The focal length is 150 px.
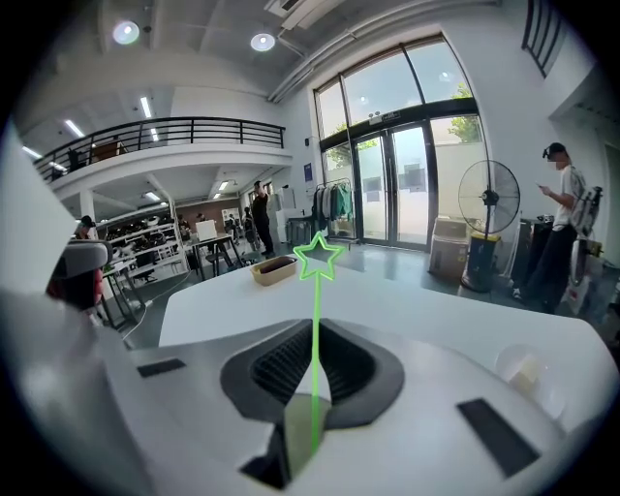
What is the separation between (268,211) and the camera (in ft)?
16.67

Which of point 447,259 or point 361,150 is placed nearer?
point 447,259

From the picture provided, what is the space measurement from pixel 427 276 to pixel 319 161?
12.052ft

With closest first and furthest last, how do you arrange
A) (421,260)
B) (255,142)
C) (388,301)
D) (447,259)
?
(388,301) → (447,259) → (421,260) → (255,142)

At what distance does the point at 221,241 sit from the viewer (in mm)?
2016

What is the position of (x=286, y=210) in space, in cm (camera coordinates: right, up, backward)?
(-88.9, 113.0, -445.1)

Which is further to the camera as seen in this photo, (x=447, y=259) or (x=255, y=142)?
(x=255, y=142)

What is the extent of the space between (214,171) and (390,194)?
5.15 m

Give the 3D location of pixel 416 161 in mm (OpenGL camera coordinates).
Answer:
(1920, 1622, -2209)

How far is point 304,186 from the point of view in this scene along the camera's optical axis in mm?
4058

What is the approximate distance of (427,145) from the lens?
195.0cm

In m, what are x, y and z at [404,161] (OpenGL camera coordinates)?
(1.764, 1.683, -2.370)

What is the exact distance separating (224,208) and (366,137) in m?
7.16

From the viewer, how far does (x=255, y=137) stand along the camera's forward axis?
352.5 cm

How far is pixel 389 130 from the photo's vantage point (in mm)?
2320

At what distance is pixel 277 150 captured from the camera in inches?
147.33

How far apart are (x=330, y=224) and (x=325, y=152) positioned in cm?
204.8

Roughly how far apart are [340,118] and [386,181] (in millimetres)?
2088

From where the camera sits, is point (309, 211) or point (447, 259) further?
point (309, 211)

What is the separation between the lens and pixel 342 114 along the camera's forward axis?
9.567 ft

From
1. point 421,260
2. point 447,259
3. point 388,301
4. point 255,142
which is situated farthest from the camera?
point 255,142

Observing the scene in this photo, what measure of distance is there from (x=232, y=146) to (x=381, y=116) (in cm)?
348.5

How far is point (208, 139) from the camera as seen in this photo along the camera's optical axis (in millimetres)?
2761
